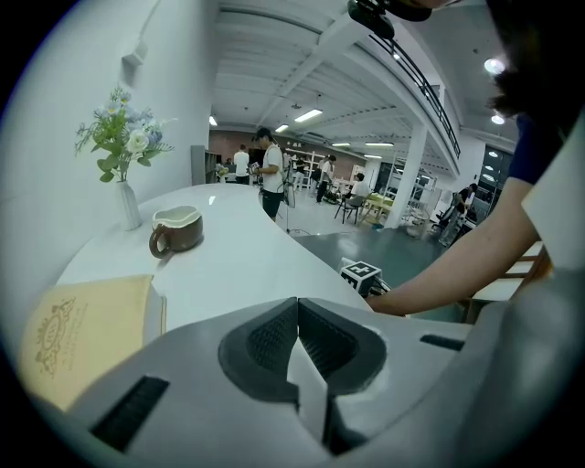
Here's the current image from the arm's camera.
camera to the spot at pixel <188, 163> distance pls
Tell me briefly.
Around 1.00 m.

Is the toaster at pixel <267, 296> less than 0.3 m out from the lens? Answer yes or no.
I don't see any toaster in this image.

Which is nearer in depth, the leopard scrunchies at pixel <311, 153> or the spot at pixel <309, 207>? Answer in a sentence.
I can't tell, because I don't see any leopard scrunchies.

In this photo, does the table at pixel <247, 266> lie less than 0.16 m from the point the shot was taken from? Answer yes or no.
No.

